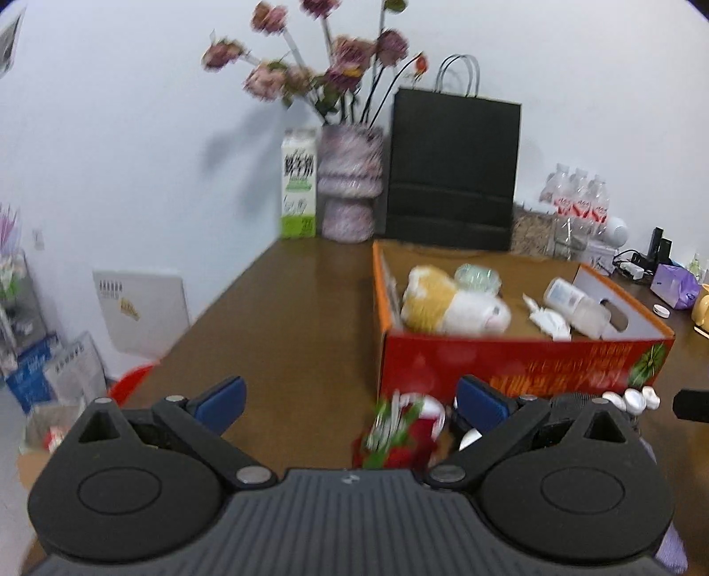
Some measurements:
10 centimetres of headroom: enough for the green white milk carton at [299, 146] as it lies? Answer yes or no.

no

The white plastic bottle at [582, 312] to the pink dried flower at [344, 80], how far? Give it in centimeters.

50.0 centimetres

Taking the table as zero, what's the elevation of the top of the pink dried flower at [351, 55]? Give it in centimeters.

38.4 centimetres

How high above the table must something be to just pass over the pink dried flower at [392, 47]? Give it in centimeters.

41.1 centimetres

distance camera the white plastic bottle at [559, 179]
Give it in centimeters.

63.2 centimetres

